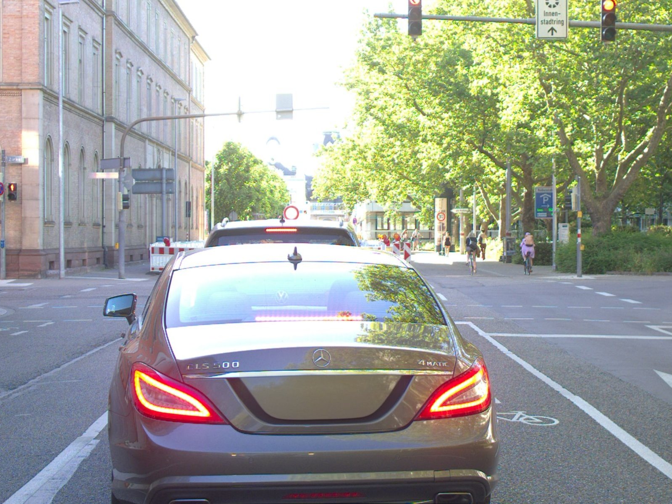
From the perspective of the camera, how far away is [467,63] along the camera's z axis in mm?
66279

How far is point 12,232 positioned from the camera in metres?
45.0

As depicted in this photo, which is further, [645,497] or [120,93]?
[120,93]

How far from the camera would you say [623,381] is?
49.0 feet

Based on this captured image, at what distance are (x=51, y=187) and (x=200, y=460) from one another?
3970 centimetres

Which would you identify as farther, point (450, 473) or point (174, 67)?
point (174, 67)

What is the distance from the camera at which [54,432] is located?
1116 centimetres

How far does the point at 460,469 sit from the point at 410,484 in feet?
0.73

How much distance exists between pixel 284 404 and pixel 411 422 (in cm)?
56

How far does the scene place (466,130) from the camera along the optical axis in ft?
225

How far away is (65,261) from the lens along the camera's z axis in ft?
155

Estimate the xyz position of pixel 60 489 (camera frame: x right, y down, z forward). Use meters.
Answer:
(-1.64, 1.41, 8.59)

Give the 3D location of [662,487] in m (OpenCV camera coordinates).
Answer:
(1.96, 1.41, 8.66)

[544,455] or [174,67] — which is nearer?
[544,455]

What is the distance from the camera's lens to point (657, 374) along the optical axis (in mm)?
15842

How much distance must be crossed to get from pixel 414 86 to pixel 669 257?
2681 centimetres

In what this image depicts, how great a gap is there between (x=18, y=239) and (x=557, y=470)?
37.2 m

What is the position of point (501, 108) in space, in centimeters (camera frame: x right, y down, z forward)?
(765, -658, 6629)

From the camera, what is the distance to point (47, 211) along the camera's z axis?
44842mm

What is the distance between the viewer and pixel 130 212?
59847 mm

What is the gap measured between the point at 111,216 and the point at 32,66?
40.7ft

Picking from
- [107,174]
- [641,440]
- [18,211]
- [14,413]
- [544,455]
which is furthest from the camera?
[107,174]

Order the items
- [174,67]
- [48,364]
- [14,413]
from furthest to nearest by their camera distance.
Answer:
[174,67] → [48,364] → [14,413]
